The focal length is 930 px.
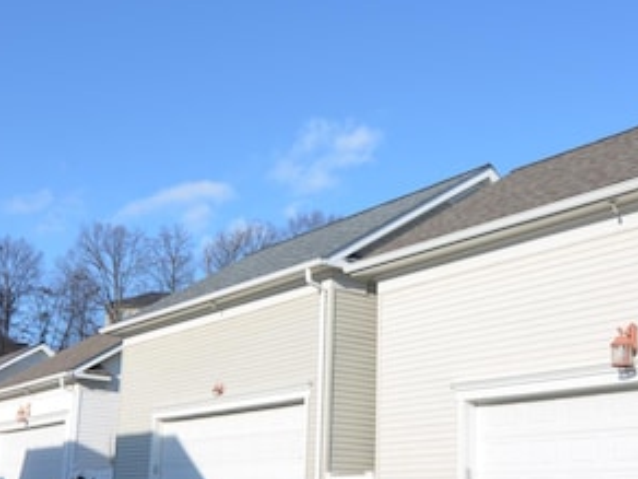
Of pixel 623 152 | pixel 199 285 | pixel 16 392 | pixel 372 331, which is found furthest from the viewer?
pixel 16 392

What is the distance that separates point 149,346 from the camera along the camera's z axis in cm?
2127

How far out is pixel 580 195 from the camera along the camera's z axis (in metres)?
11.4

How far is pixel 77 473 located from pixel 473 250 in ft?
48.2

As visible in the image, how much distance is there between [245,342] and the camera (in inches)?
704

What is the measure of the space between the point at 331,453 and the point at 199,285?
7050 mm

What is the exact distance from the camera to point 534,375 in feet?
38.4

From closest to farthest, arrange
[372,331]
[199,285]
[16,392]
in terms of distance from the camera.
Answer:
[372,331] < [199,285] < [16,392]

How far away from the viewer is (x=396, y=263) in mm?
14312

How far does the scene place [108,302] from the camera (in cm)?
6256

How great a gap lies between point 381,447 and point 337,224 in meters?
7.39

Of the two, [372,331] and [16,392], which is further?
[16,392]

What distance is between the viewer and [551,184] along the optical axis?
13.1 meters

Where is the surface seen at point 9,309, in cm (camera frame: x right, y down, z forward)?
(-2261, 517, 6890)

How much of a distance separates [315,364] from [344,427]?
3.85 ft

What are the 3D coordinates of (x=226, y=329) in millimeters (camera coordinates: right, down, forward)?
(-1841, 1793, 18582)

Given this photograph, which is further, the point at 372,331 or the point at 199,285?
the point at 199,285

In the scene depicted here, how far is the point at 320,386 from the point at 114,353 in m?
11.6

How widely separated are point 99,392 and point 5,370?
14325 mm

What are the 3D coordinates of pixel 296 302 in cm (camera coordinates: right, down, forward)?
(-41, 114, 1672)

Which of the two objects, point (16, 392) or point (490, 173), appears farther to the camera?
point (16, 392)

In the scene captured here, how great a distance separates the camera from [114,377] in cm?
2565

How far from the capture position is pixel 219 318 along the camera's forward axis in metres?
18.9
